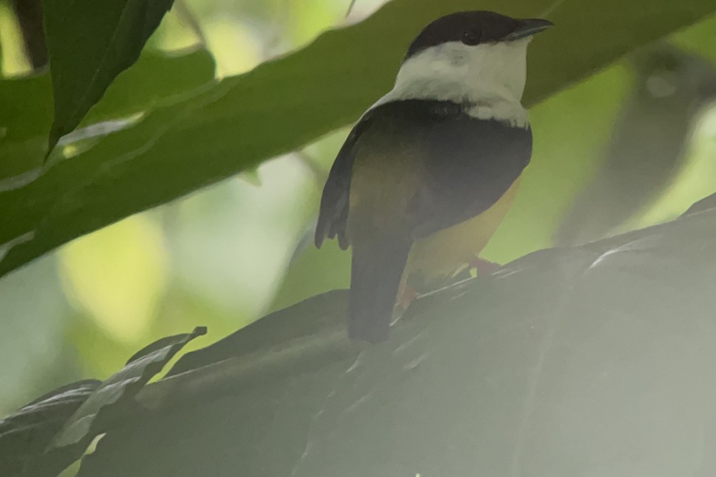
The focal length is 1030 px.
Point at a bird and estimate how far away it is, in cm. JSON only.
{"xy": [430, 163], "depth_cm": 24.6}
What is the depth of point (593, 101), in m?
0.244
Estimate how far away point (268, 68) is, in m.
0.264
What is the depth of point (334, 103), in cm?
26.0
